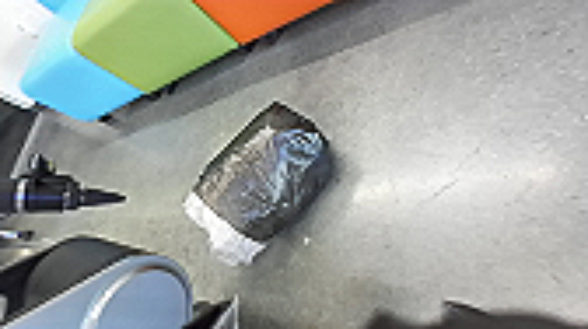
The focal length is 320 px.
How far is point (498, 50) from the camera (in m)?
0.75
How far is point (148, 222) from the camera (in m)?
1.27
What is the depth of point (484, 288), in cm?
59.4
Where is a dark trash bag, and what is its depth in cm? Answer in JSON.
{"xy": [267, 176], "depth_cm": 73.3}
